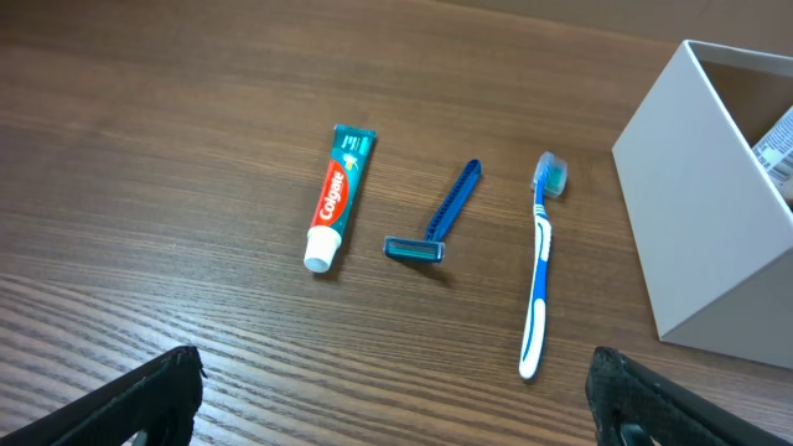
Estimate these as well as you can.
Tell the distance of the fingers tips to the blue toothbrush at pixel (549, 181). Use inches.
about 10.1 inches
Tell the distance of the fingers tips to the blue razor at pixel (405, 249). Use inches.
about 6.5 inches
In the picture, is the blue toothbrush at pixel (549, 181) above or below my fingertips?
above
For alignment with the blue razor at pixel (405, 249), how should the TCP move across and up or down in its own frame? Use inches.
right 0.2 inches, then down 2.2 inches
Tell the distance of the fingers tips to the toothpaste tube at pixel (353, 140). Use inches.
about 9.9 inches
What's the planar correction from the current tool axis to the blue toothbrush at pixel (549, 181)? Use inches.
right 4.6 inches, then down 1.4 inches
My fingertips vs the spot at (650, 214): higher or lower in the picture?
lower
